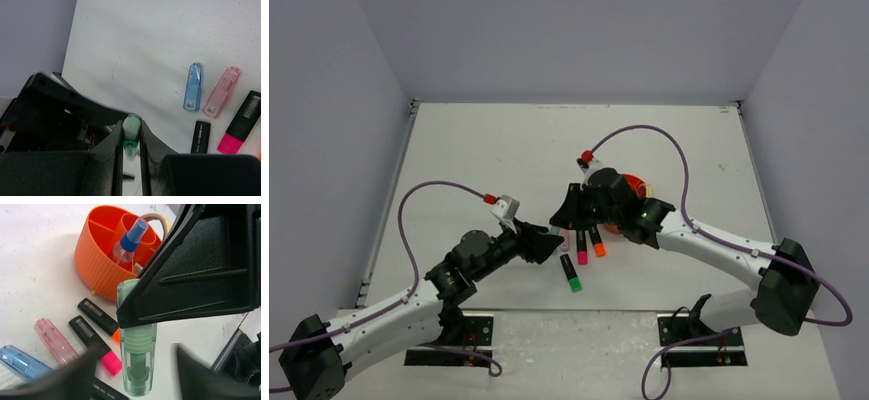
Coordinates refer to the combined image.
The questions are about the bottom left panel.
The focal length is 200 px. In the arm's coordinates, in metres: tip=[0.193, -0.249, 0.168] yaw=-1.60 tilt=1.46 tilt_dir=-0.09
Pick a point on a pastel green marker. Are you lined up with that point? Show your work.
Pastel green marker: pixel (138, 348)
Spot straight below the gripper: (134, 357)
Gap right in the picture ≈ -0.002 m
Gap up in the picture ≈ 0.002 m
Picture right, in the arm's axes = (cos(yaw), sin(yaw)) = (cos(-1.60), sin(-1.60)) = (-0.029, -1.000)
Picture up, in the arm's axes = (-sin(yaw), cos(yaw)) = (1.000, -0.029)
Move = gap right * picture right + gap up * picture up = -0.002 * (-0.029, -1.000) + 0.002 * (1.000, -0.029) = (0.002, 0.002) m
Goal = tip + move = (0.193, -0.249) + (0.002, 0.002) = (0.195, -0.247) m
Distance to move = sqrt(0.002^2 + 0.002^2) = 0.003 m
Lined up (within 0.02 m)? 0.003 < 0.02, so yes
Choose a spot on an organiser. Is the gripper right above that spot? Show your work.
Organiser: pixel (101, 254)
Spot straight below the gripper: (134, 357)
Gap right in the picture ≈ -0.023 m
Gap up in the picture ≈ 0.178 m
Picture right, in the arm's axes = (cos(yaw), sin(yaw)) = (cos(-1.60), sin(-1.60)) = (-0.029, -1.000)
Picture up, in the arm's axes = (-sin(yaw), cos(yaw)) = (1.000, -0.029)
Move = gap right * picture right + gap up * picture up = -0.023 * (-0.029, -1.000) + 0.178 * (1.000, -0.029) = (0.179, 0.018) m
Goal = tip + move = (0.193, -0.249) + (0.179, 0.018) = (0.372, -0.231) m
Distance to move = sqrt(0.179^2 + 0.018^2) = 0.180 m
Lined up (within 0.02 m)? 0.180 >= 0.02, so no
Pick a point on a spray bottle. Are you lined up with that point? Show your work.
Spray bottle: pixel (131, 239)
Spot straight below the gripper: (134, 357)
Gap right in the picture ≈ 0.001 m
Gap up in the picture ≈ 0.174 m
Picture right, in the arm's axes = (cos(yaw), sin(yaw)) = (cos(-1.60), sin(-1.60)) = (-0.029, -1.000)
Picture up, in the arm's axes = (-sin(yaw), cos(yaw)) = (1.000, -0.029)
Move = gap right * picture right + gap up * picture up = 0.001 * (-0.029, -1.000) + 0.174 * (1.000, -0.029) = (0.174, -0.006) m
Goal = tip + move = (0.193, -0.249) + (0.174, -0.006) = (0.367, -0.255) m
Distance to move = sqrt(0.174^2 + (-0.006)^2) = 0.174 m
Lined up (within 0.02 m)? 0.174 >= 0.02, so no
